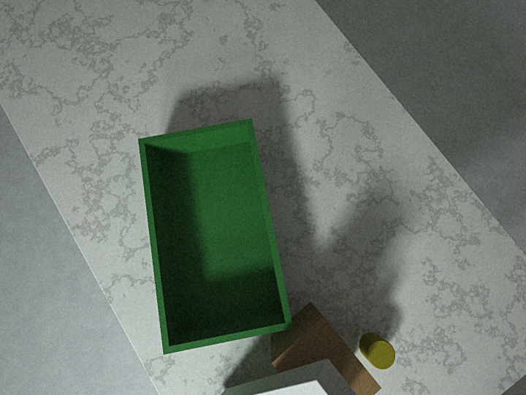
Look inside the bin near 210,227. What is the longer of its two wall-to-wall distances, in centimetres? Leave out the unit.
25.4
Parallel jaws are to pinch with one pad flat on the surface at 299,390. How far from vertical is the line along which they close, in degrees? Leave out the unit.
47
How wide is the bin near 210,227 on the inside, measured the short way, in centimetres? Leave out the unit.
13.9
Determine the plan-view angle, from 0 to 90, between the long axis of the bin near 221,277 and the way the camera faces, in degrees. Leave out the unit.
8
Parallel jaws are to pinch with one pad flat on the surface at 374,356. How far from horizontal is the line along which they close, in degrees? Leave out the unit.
90
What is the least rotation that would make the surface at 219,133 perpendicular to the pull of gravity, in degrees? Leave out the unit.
89
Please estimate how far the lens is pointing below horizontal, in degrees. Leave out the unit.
79
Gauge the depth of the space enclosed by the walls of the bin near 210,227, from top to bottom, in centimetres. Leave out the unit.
6.2
